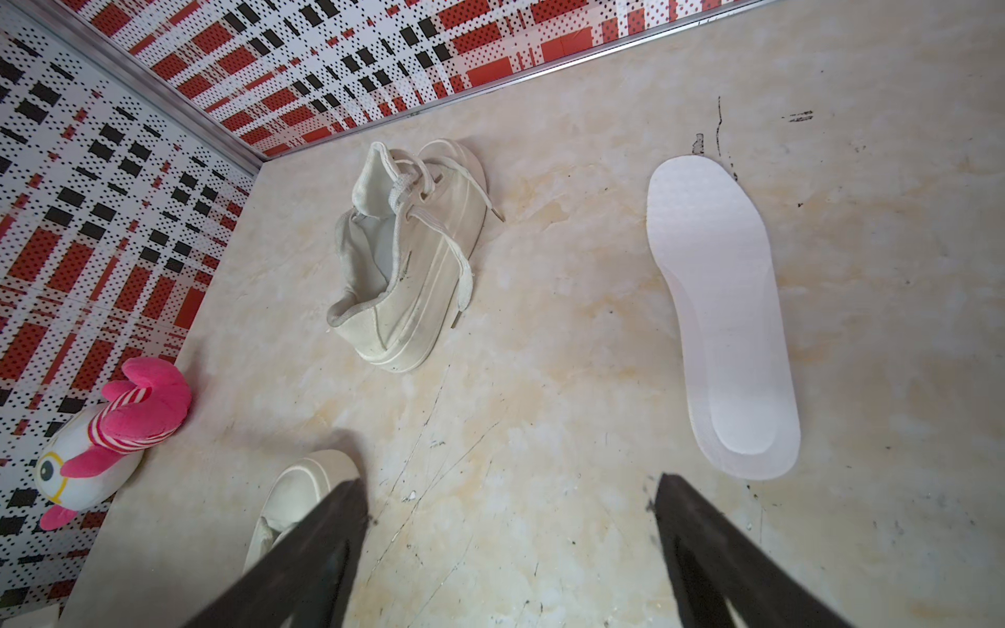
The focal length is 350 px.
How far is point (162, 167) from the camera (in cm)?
59.7
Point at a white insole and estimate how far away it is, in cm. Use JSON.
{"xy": [706, 232], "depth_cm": 28.7}
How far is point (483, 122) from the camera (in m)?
0.455
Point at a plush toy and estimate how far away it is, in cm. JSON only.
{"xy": [92, 454], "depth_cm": 41.5}
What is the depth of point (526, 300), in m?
0.336
